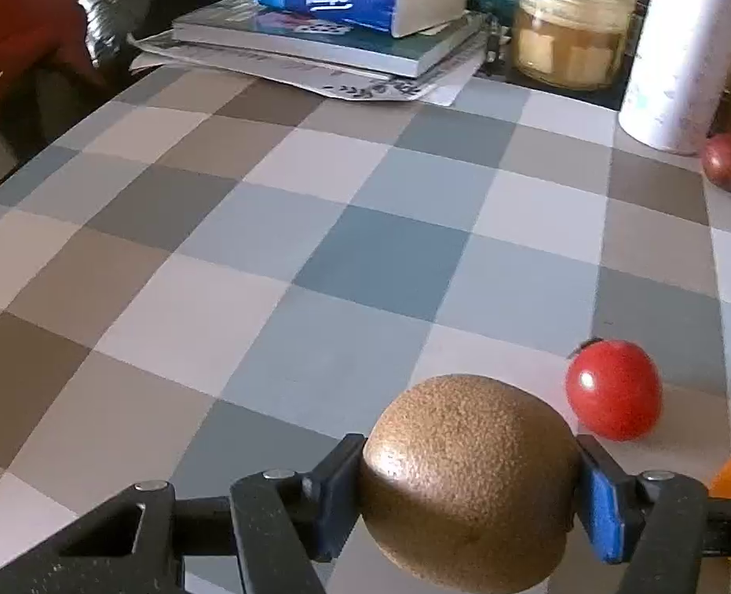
Between the spot at (665, 333) and the spot at (440, 209), how much farther out is the latter? In metres, please. Use a full sentence. From the viewpoint, the spot at (440, 209) is farther than the spot at (665, 333) by approximately 0.062 m.
Is the kiwi at pixel (469, 482) less than 0.2 m from the camera? Return a boolean. true
Which object lies further away from the lens, the spot at (466, 81) or the spot at (428, 308)? Use a full sentence. When the spot at (466, 81) and the spot at (428, 308) are compared by camera distance, the farther is the spot at (466, 81).
Let me check the distance from the kiwi at pixel (469, 482) to the spot at (428, 308). In metres, please. Use a full sentence. The straight-line distance between the kiwi at pixel (469, 482) and the spot at (428, 308) is 0.136 m.
How far into the scene is the spot at (71, 289), counting from the camera? In metres, please. Use a full sentence. The spot at (71, 289) has a depth from the camera of 0.258 m.
